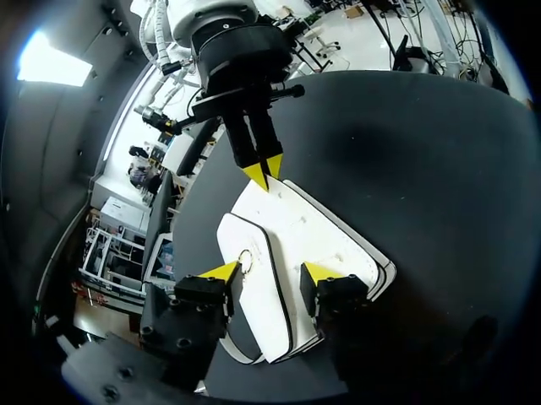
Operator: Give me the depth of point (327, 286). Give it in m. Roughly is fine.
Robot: 0.08m
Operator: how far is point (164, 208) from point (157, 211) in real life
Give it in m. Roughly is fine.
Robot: 0.14m
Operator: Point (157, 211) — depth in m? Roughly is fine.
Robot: 1.46m
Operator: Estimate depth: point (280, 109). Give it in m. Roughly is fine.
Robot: 0.38m
